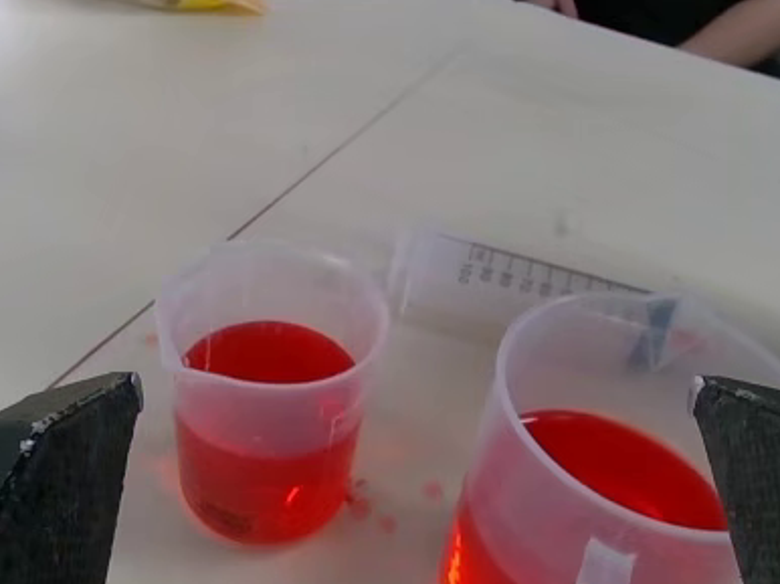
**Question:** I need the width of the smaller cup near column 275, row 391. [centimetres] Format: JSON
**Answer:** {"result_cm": 6.3}

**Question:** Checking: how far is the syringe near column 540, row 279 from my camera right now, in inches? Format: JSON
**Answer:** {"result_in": 14.4}

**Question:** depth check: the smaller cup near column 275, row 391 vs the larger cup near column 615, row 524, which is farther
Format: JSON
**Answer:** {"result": "smaller cup"}

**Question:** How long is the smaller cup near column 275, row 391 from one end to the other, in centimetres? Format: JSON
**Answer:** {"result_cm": 10.5}

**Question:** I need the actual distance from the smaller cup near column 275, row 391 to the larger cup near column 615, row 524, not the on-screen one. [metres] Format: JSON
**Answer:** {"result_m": 0.101}

